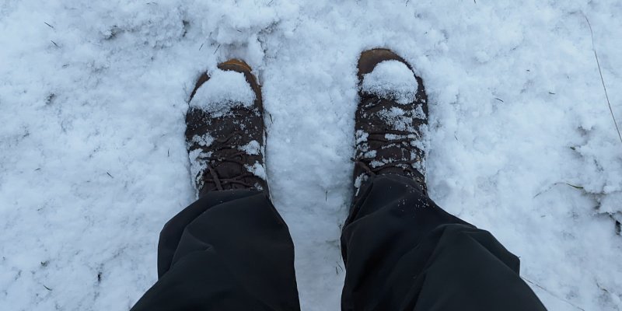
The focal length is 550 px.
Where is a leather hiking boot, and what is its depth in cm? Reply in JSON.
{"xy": [389, 119], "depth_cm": 81.7}
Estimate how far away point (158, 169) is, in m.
0.812
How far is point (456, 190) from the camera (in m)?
0.813
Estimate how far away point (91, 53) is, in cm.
79.7
